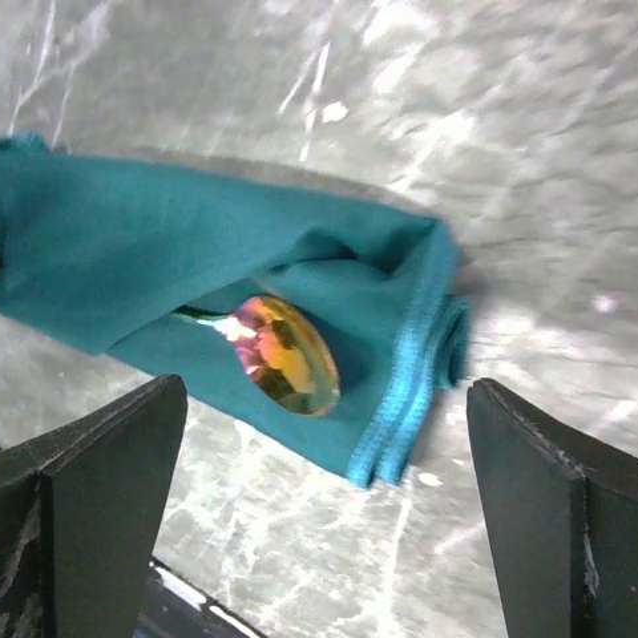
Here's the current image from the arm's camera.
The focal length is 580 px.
- Dragging the teal napkin located at column 129, row 239 to the left in the image: away from the centre or toward the centre?
= away from the centre
- Suppose you stand behind the camera facing the same way. Which shoulder, right or left, is the teal napkin located at column 129, row 239 closer to?
= left
